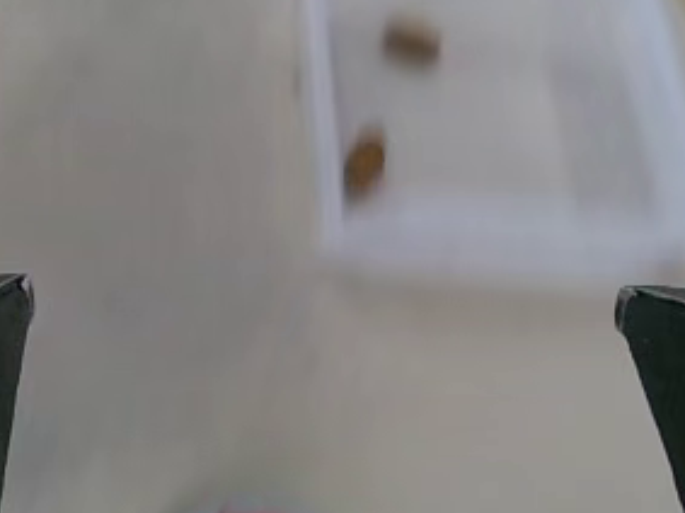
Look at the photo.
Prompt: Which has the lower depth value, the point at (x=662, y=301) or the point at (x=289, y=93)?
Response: The point at (x=662, y=301)

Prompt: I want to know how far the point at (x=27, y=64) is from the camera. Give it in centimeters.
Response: 25.9 cm

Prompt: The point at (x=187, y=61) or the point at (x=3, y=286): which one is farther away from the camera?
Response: The point at (x=187, y=61)

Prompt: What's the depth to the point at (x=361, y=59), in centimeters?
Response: 29.9 cm

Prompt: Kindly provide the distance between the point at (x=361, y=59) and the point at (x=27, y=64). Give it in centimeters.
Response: 10.3 cm

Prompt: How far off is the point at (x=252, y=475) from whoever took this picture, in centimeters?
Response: 23.3 cm

